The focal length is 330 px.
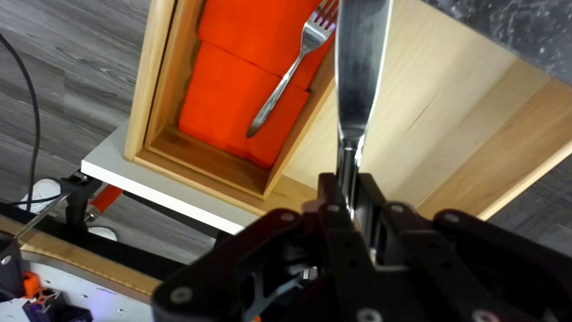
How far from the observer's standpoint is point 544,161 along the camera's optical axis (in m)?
0.302

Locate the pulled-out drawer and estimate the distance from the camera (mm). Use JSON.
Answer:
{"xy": [416, 121], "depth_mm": 379}

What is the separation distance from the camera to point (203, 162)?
39.7cm

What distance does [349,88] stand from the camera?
0.152 m

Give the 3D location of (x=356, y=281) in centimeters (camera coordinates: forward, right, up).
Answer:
(8.1, 1.7, -3.0)

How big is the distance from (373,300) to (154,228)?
1.799 m

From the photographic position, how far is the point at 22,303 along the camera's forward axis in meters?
0.354

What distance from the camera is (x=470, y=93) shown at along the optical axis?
0.353m

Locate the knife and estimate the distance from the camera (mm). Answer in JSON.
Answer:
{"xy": [361, 67], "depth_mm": 148}

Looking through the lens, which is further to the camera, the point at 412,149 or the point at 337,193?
the point at 412,149

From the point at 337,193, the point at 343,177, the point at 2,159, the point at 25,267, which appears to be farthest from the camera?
the point at 2,159

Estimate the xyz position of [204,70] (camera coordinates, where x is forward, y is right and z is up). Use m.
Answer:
(0.366, -0.090, 0.100)

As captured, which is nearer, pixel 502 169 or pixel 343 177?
pixel 343 177

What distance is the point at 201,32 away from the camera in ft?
1.122

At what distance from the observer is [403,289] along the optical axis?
0.289 ft

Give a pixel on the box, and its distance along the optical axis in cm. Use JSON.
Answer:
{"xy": [290, 145], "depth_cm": 35.9}

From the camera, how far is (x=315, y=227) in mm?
123

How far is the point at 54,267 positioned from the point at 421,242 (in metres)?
0.378

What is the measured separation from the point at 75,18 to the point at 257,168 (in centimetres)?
109.4

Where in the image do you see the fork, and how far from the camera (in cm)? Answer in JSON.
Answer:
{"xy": [294, 67], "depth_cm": 34.6}

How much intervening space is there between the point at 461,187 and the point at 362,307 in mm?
369
